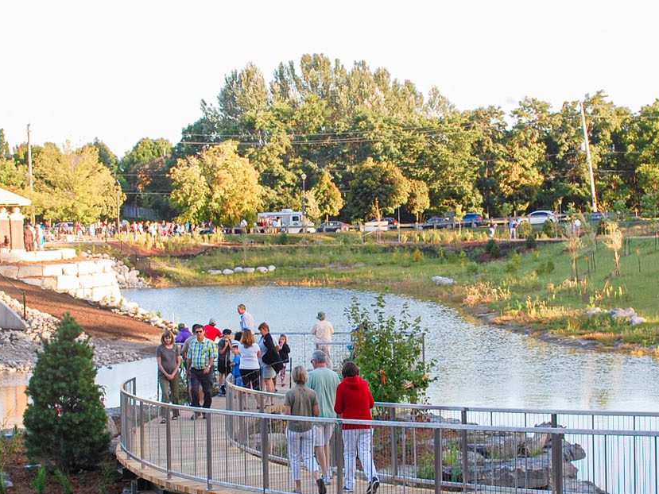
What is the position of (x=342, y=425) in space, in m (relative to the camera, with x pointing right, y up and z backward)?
(0.15, -2.05, -13.82)

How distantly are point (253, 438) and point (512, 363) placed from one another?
23634mm

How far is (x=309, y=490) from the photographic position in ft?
48.0

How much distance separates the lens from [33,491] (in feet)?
66.0

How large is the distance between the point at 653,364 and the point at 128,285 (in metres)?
42.3

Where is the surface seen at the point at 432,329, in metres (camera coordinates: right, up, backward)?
(4.17, -3.35, -48.99)

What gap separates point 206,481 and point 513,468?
4.03 metres

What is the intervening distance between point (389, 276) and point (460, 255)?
234 inches

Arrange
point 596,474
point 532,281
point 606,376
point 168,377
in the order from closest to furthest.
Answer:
point 596,474 → point 168,377 → point 606,376 → point 532,281

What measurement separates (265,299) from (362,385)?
49250mm

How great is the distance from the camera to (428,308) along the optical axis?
56983mm

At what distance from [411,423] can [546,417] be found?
1613 centimetres

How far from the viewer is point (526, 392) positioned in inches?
1304

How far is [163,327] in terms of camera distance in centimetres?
4930

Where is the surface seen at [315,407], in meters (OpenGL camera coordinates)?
(-0.17, -1.97, -14.75)

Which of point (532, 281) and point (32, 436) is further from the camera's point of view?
point (532, 281)

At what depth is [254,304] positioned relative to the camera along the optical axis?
196 ft

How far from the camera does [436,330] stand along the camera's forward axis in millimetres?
48298

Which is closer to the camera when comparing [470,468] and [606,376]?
[470,468]

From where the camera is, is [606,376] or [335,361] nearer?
[335,361]

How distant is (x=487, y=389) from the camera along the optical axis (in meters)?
33.5

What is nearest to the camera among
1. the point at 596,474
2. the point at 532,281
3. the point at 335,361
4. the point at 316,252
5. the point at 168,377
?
the point at 596,474

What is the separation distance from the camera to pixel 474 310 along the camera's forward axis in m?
55.1
